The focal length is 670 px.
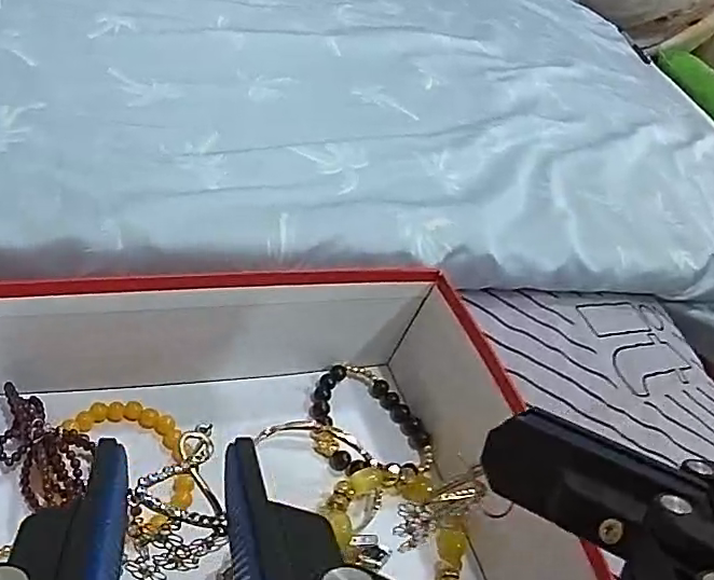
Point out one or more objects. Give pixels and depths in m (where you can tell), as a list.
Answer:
- silver chain (167, 535)
- small gold charm (454, 501): 0.285 m

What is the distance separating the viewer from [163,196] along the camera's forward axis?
312 millimetres

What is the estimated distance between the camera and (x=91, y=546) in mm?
83

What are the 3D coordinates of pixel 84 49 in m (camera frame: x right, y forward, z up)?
(-0.172, 0.388, 0.161)

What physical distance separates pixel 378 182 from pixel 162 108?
0.441 ft

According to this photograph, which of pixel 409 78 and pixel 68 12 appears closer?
pixel 68 12

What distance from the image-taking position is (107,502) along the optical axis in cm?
9.5

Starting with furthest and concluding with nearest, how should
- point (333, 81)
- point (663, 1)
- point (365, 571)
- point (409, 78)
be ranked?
point (663, 1), point (409, 78), point (333, 81), point (365, 571)

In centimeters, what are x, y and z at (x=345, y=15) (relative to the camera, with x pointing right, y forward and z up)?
(0.0, 59.1, 25.6)

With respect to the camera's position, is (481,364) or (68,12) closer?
(481,364)

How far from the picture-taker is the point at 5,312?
0.21m

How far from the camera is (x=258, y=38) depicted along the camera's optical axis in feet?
1.59

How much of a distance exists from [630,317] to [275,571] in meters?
0.44

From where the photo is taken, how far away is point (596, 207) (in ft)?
1.62

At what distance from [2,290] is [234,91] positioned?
246mm

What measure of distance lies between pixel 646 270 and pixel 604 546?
0.39m

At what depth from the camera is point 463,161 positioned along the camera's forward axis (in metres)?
0.45

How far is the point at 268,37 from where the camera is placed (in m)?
0.49
